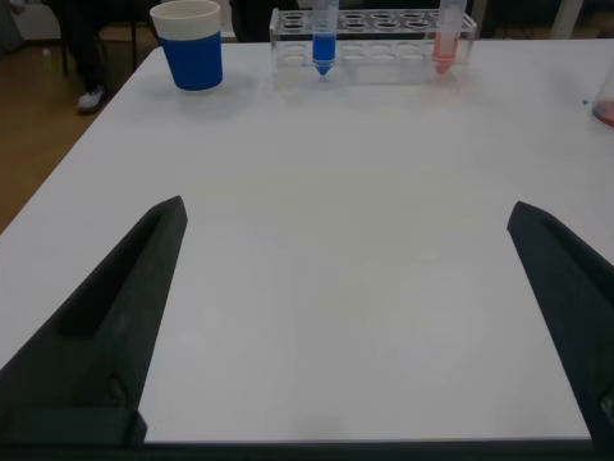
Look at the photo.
range the spot at (466, 77) to the spot at (559, 129) (millimeters):
149
range the spot at (21, 173) to the spot at (301, 46) (millimeters):
1569
range the spot at (558, 419) to the spot at (30, 187) (millimeters):
1844
the spot at (558, 419) depth (from camera) (millimeters):
216
sensor-to-spot at (67, 72) distance (millimeters):
2388
